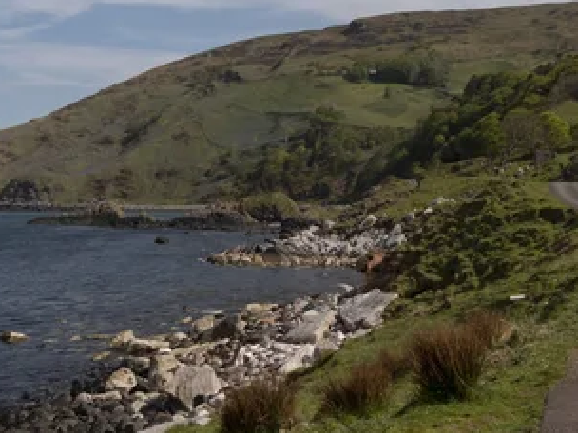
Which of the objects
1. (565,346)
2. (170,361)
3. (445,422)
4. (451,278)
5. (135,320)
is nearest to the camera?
(445,422)

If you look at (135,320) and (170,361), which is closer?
(170,361)

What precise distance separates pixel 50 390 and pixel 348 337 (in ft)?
35.7

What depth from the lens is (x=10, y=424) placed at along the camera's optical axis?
2408 cm

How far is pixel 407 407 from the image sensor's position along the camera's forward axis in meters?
13.1

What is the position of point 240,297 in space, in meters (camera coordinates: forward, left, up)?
(49.09, 3.01, -5.21)

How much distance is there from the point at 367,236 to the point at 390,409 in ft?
197

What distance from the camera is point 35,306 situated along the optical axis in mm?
47721

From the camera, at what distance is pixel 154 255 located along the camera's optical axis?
80.7 metres

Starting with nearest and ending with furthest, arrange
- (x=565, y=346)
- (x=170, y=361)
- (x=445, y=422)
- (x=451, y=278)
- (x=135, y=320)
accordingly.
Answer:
(x=445, y=422)
(x=565, y=346)
(x=170, y=361)
(x=451, y=278)
(x=135, y=320)

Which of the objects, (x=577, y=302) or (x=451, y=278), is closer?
(x=577, y=302)

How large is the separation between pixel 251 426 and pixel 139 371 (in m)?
16.6

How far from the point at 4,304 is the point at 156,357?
73.6 feet

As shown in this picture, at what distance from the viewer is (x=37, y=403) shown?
87.3ft

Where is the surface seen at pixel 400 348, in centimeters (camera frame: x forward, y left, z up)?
(1873, -283, -333)

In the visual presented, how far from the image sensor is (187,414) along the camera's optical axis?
22.3 metres

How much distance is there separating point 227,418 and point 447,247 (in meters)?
29.8

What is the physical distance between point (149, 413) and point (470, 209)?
31576 millimetres

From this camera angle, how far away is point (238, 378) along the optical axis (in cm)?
2566

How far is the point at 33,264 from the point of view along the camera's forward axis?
73.0 metres

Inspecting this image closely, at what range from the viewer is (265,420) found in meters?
13.6

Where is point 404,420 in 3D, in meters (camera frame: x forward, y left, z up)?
(12.13, -1.89, -3.33)

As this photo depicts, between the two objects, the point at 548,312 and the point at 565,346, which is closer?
the point at 565,346
